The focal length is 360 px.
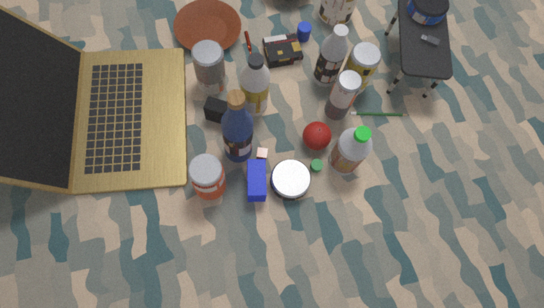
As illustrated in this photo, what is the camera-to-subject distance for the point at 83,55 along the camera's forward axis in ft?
2.77

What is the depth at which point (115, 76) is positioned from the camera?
0.83m

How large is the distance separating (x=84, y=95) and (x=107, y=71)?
0.07 metres

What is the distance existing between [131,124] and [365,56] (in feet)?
1.72

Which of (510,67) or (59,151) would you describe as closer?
(59,151)

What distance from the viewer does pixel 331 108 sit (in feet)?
2.62

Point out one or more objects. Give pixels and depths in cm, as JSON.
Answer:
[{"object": "block", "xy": [256, 180], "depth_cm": 72.3}, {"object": "can", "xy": [364, 61], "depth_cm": 75.9}, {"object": "bottle", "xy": [255, 84], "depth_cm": 71.2}, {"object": "jar", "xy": [207, 176], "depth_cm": 65.6}]

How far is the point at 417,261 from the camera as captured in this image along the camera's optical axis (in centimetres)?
74.0

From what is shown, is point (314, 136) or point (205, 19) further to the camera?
point (205, 19)

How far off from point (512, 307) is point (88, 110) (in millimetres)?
970

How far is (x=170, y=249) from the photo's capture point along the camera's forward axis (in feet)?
2.35

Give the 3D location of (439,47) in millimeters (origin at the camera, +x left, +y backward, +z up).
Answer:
(-368, -799, 234)

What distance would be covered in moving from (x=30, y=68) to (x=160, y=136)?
277mm

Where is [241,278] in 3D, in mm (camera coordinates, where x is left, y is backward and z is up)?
(59, -705, -242)

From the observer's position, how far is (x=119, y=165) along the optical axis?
0.76 metres

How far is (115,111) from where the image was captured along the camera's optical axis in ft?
2.62

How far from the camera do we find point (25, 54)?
71.7 centimetres

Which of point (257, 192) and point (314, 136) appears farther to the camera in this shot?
point (314, 136)
